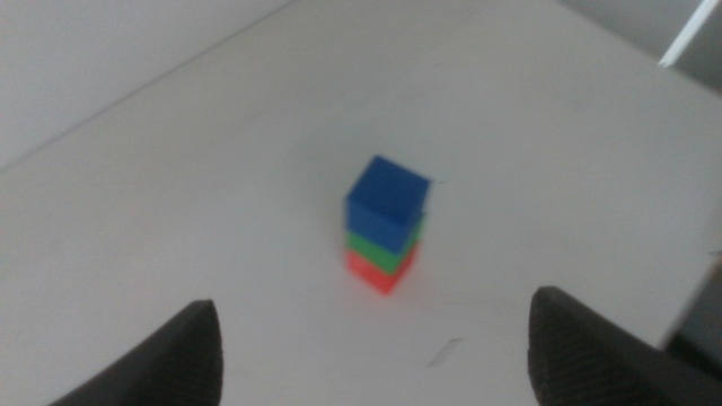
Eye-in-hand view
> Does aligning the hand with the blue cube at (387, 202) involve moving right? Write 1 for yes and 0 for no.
1
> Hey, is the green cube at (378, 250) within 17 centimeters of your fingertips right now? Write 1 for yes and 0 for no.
0
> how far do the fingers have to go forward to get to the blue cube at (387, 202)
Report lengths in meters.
0.267 meters
